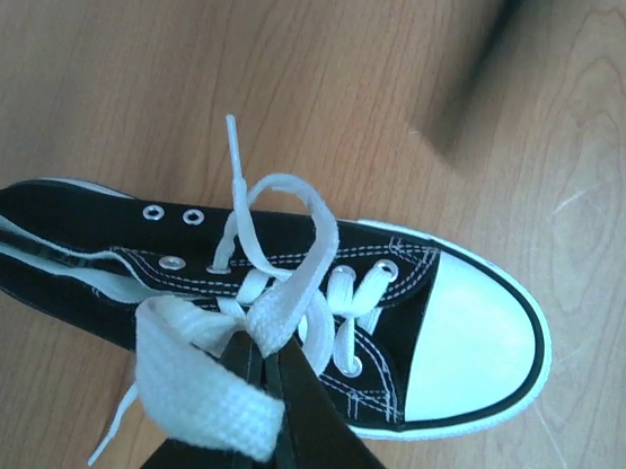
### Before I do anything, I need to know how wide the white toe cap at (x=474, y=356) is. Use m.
0.042 metres

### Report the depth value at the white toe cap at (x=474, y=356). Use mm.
167 millimetres

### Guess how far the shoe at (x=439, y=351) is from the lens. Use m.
0.168 metres

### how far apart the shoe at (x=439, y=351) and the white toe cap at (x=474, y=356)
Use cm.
1.3 centimetres

